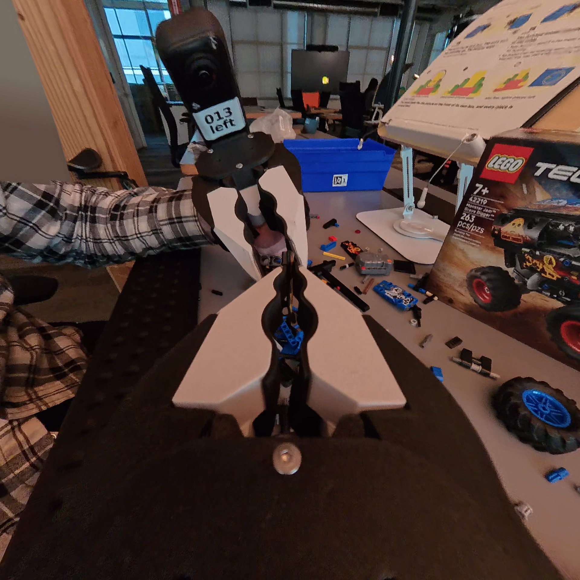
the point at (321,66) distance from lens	16.0 ft
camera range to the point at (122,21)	15.4 ft
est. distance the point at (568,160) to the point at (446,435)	0.9 ft
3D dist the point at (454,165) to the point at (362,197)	7.3 ft
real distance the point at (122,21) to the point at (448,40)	20.3 ft
